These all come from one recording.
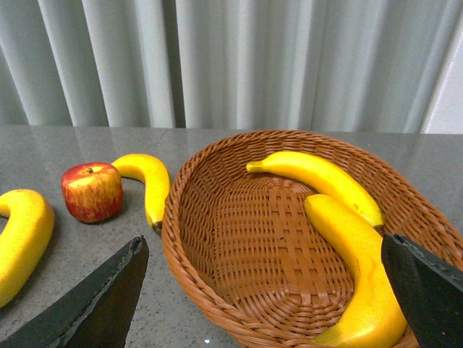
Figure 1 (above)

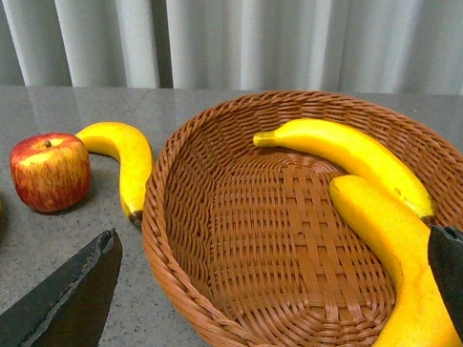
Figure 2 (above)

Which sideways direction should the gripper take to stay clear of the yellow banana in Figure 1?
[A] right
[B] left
B
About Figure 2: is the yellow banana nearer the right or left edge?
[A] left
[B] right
B
